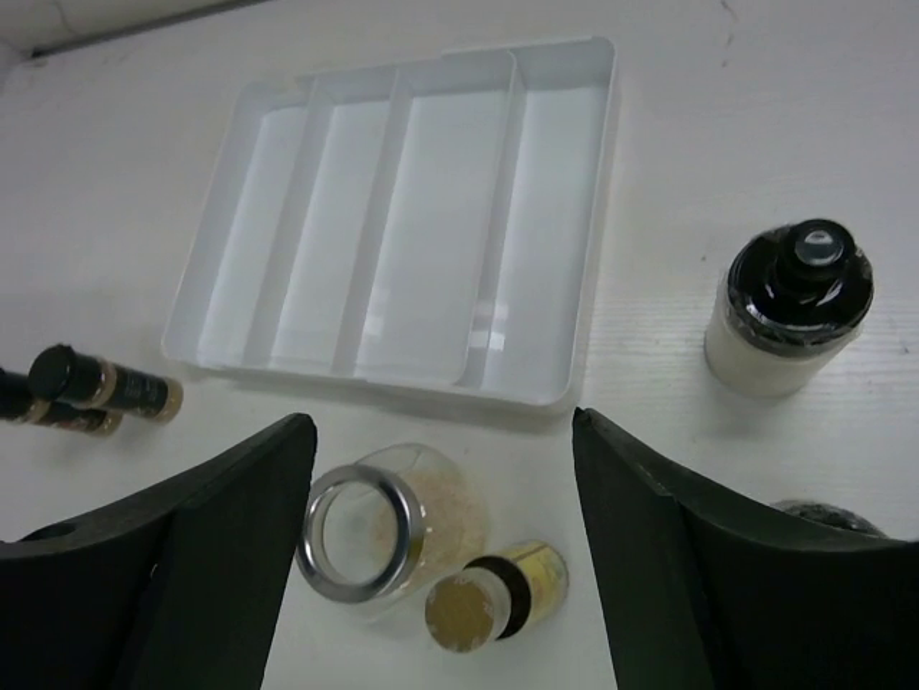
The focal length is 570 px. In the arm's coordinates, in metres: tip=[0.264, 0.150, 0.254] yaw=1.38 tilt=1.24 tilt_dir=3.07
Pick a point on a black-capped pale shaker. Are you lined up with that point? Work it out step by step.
Black-capped pale shaker: pixel (786, 309)
Where the gripper would land if lowered vertically: (574, 496)
Offset right in the picture ≈ 0.112 m
Offset up in the picture ≈ 0.067 m
Picture right, in the arm's axes = (cos(yaw), sin(yaw)) = (cos(1.38), sin(1.38)) = (0.190, 0.982)
Picture up, in the arm's axes = (-sin(yaw), cos(yaw)) = (-0.982, 0.190)
Move = offset right · picture right + offset up · picture up = 0.112 · (0.190, 0.982) + 0.067 · (-0.982, 0.190) = (-0.045, 0.123) m
Goal = tip + move = (0.264, 0.150) + (-0.045, 0.123) = (0.219, 0.273) m
Distance to move = √((-0.045)² + 0.123²) = 0.131 m
Lined up (within 0.02 m)? 0.131 ≥ 0.02, so no
